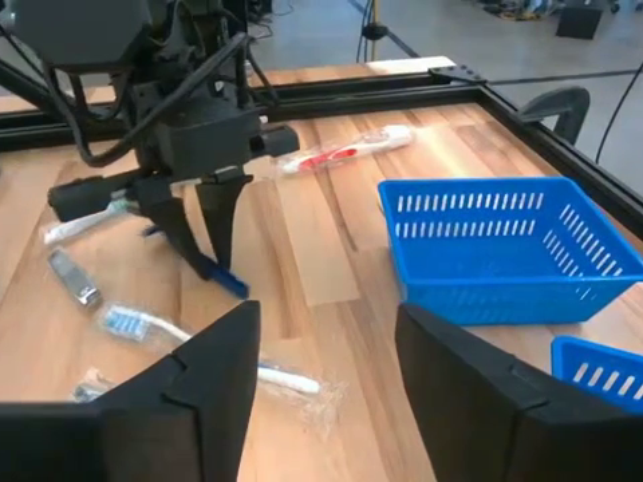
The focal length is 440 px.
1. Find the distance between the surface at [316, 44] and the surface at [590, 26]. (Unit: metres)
Around 2.227 m.
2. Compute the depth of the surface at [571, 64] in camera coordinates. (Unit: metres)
Looks like 3.173 m.
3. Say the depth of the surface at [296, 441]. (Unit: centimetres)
The surface at [296, 441] sits about 24.5 cm away.
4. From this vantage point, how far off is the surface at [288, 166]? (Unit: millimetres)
About 458 mm.
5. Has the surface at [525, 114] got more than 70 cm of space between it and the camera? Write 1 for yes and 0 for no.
0
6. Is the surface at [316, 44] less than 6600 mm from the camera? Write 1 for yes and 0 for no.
1
